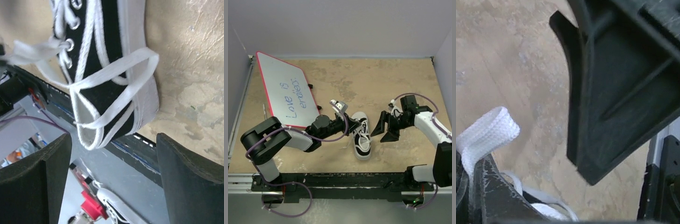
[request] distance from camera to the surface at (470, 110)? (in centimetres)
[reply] 29.5 centimetres.
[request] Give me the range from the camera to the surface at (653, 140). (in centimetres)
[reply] 48.6 centimetres.
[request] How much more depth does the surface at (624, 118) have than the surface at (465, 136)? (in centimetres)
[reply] 7.4 centimetres.
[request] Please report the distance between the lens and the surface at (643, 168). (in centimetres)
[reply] 43.1 centimetres.
